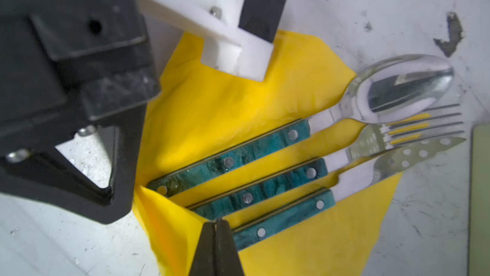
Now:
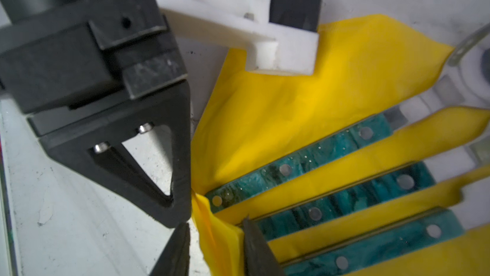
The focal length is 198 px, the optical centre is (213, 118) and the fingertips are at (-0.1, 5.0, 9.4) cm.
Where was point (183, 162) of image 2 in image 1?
[130, 162]
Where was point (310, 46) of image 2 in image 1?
[265, 55]
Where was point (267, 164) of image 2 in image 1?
[212, 155]
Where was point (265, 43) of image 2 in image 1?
[229, 46]
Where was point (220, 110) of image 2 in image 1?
[168, 98]
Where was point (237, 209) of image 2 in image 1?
[181, 196]
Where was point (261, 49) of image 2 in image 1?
[224, 50]
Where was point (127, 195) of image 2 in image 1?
[54, 200]
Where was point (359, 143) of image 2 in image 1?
[287, 142]
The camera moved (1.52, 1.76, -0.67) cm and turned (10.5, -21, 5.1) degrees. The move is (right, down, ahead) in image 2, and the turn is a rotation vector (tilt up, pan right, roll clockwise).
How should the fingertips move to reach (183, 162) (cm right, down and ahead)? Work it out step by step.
Match in image 1: (130, 162)
Lens distortion: small
Without the rotation = (130, 162) rotated by (-10.5, 21, -5.1) degrees = (210, 201)
Shift in y = 201 - 162 = 39 px
Pixels from centre = 201 - 118 = 83 px
Depth = (focal length * move down - pixels from centre * move ahead) / shift = (198 * 1.76 - 83 * (-0.67)) / 39 = (348.48 - (-55.61)) / 39 = 404.09 / 39 = 10.4 cm
Right of the camera = (x - centre x) * depth / focal length = (183 - 213) * 10.4 / 198 = -1.6 cm
Down from the camera = (y - centre y) * depth / focal length = (162 - 118) * 10.4 / 198 = 2.3 cm
From the fingertips = (right, down, depth) - fingertips = (-1.6, 2.3, 10.4) - (-0.1, 5.0, 9.4) = (-1.5, -2.7, 1.0) cm
If I closed now, would that point be between the fingertips? no
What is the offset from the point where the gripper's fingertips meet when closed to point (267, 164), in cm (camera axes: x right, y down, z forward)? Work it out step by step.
Match in image 1: (212, 155)
Lens distortion: small
Without the rotation = (212, 155) rotated by (-10.5, 21, -5.1) degrees = (296, 195)
Shift in y = 195 - 164 = 31 px
Pixels from centre = 195 - 118 = 77 px
Depth = (focal length * move down - pixels from centre * move ahead) / shift = (198 * 1.76 - 77 * (-0.67)) / 31 = (348.48 - (-51.59)) / 31 = 400.07 / 31 = 12.9 cm
Right of the camera ~ 3.5 cm
Down from the camera ~ 2.8 cm
From the fingertips = (right, down, depth) - fingertips = (3.5, 2.8, 12.9) - (-0.1, 5.0, 9.4) = (3.6, -2.2, 3.5) cm
If I closed now, would that point be between the fingertips? no
